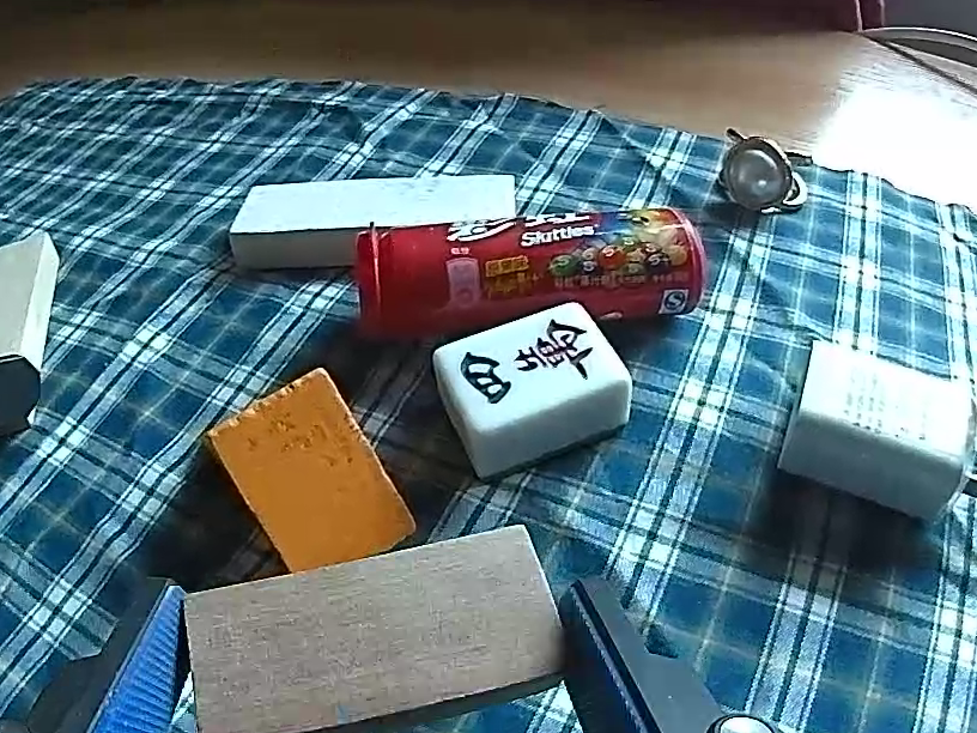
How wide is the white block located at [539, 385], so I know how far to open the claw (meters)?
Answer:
0.041 meters
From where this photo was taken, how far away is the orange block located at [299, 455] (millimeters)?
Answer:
158 millimeters
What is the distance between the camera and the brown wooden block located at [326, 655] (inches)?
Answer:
4.2 inches
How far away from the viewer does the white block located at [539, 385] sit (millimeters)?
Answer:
161 millimeters
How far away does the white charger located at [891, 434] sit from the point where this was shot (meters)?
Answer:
0.131 meters
